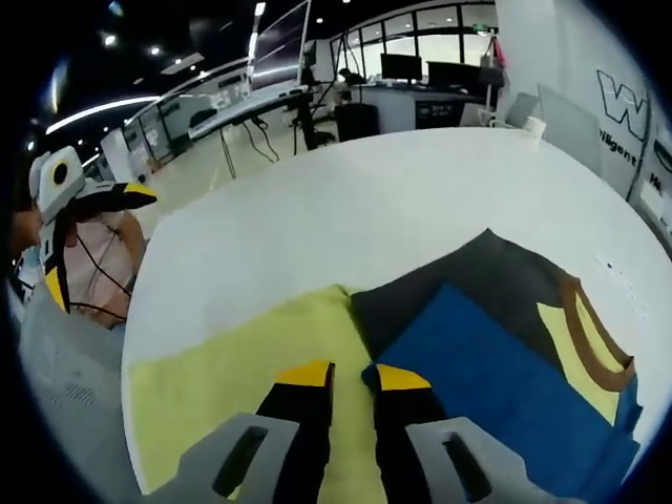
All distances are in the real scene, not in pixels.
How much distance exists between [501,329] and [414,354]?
0.068 meters

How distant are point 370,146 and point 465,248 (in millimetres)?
296

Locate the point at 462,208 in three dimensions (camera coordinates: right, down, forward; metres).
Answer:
(0.129, -0.062, 0.224)

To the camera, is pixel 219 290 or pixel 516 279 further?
pixel 219 290

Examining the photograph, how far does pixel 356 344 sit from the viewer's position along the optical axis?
138 millimetres

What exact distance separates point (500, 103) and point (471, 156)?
2.197 m

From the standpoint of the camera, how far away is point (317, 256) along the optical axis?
198mm

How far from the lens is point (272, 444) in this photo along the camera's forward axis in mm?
46

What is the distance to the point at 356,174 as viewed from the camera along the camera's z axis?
29.6cm

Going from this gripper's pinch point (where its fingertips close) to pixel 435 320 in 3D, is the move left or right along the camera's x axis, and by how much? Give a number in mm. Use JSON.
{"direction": "right", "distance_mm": 45}

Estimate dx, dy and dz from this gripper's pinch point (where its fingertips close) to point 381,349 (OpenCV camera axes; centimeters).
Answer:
(0.9, -0.1, 0.3)

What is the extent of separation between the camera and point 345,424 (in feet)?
0.342

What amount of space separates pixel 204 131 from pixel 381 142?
1.125ft

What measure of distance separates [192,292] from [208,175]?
10.854ft

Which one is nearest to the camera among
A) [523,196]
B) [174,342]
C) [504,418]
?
[504,418]

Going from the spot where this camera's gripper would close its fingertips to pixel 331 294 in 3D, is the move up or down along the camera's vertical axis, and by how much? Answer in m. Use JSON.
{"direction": "up", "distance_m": 0.031}

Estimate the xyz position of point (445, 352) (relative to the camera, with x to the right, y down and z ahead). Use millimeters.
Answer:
(60, 55, 121)

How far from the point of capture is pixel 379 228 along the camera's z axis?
0.214 metres

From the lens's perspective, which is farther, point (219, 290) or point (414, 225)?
point (414, 225)

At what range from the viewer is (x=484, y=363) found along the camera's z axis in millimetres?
111

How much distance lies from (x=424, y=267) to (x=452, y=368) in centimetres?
7.9

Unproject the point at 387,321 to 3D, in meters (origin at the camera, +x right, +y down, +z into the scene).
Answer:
(0.026, 0.039, 0.141)

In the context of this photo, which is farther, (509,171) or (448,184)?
(509,171)

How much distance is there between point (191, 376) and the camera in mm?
127

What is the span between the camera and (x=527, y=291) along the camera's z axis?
0.458ft

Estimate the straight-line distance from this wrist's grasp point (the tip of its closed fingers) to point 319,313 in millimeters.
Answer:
47

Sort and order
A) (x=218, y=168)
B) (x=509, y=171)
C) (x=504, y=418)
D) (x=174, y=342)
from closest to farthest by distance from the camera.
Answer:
1. (x=504, y=418)
2. (x=174, y=342)
3. (x=509, y=171)
4. (x=218, y=168)
